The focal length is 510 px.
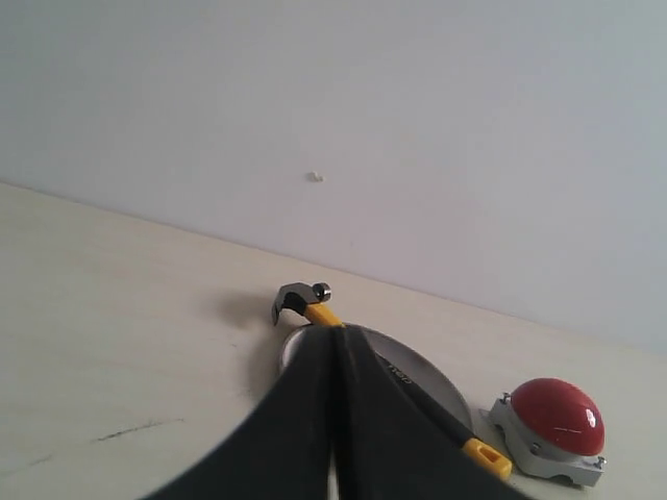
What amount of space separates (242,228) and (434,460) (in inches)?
25.37

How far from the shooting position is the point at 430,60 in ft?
2.07

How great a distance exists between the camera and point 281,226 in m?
0.70

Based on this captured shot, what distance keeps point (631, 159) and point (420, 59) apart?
0.36 meters

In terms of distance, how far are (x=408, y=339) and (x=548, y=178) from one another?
0.31 m

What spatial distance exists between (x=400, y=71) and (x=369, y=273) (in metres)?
0.29

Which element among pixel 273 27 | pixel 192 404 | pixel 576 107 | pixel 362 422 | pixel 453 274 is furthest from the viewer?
pixel 453 274

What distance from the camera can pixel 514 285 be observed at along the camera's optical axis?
815mm

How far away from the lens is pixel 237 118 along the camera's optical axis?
626mm

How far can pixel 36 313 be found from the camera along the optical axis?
44.0 centimetres

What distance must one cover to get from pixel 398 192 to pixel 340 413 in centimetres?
62.3

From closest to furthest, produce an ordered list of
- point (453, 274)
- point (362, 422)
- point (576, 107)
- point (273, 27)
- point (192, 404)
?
point (362, 422) < point (192, 404) < point (273, 27) < point (576, 107) < point (453, 274)

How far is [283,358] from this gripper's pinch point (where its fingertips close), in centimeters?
38.0

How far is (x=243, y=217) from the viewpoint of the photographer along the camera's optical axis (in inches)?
27.11

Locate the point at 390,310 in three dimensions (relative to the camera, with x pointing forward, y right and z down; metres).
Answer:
(0.693, 0.080, 0.114)

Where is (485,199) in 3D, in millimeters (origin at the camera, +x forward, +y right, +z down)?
(733, 219, -39)

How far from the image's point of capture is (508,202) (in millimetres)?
742

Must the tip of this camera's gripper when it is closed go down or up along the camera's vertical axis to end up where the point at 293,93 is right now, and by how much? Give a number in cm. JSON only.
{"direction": "up", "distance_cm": 19.4}

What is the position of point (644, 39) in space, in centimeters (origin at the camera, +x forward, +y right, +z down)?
(66.1, 40.0, -24.0)

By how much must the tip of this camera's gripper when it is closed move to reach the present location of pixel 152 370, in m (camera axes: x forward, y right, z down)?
(0.309, -0.150, 0.087)

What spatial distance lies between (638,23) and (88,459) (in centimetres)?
74.8

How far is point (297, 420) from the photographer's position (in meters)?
0.08

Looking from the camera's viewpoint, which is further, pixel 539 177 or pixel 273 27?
pixel 539 177

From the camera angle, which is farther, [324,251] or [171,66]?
[324,251]

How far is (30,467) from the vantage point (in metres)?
0.32

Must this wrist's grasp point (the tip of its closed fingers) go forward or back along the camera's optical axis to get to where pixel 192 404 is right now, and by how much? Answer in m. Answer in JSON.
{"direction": "forward", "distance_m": 0.291}

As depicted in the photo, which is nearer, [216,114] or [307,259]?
[216,114]
